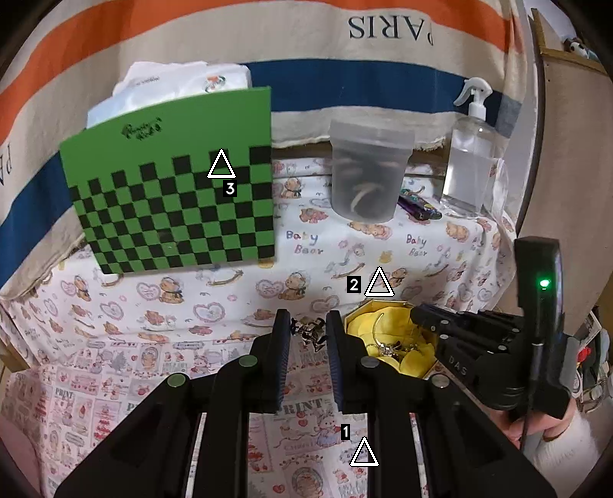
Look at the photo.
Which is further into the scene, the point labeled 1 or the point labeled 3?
the point labeled 1
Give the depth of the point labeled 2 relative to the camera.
27.8 centimeters
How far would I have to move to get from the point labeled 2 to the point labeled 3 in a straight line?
22.1 centimeters
